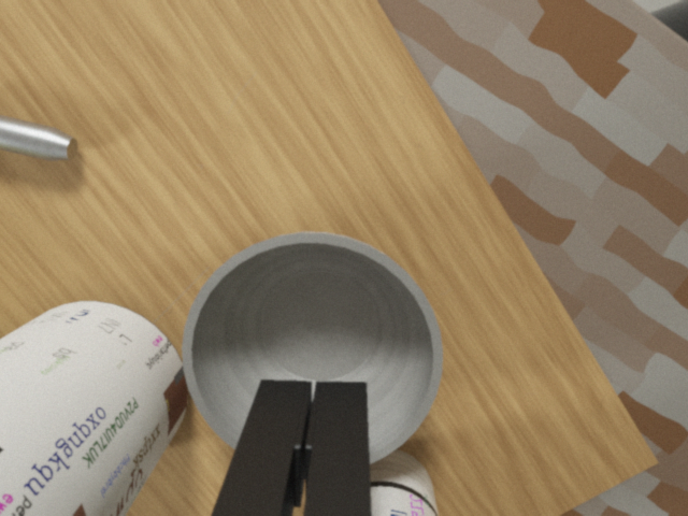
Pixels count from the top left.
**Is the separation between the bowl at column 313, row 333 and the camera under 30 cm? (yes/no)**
Yes

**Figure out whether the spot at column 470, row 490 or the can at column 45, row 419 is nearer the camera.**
The can at column 45, row 419

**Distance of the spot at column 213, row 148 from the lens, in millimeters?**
188 mm

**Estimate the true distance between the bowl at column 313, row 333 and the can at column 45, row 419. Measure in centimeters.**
9.0 cm

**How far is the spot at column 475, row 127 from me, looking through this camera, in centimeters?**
18.4 cm

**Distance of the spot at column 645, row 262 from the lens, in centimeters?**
19.3 cm

